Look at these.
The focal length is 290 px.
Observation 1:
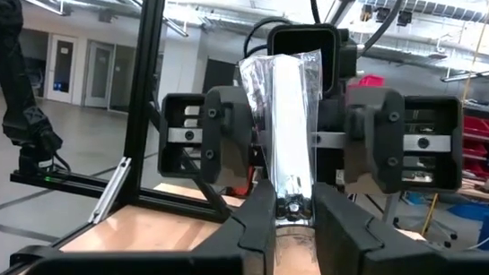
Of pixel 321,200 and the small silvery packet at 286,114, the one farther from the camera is the small silvery packet at 286,114.
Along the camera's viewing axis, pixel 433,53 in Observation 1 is 4.40 m out.
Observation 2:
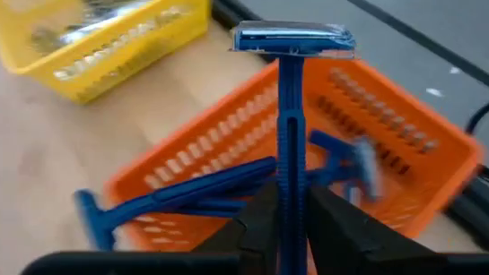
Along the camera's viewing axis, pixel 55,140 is 0.22 m out.
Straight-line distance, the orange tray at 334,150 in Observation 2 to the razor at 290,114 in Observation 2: 0.10 m.
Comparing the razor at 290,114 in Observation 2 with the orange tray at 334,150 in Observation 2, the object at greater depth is the orange tray.
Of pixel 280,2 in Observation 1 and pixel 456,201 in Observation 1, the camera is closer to pixel 456,201 in Observation 1.
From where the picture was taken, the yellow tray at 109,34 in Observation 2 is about 0.20 m away.
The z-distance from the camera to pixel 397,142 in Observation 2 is 0.16 m.
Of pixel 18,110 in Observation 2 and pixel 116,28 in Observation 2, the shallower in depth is pixel 116,28 in Observation 2.
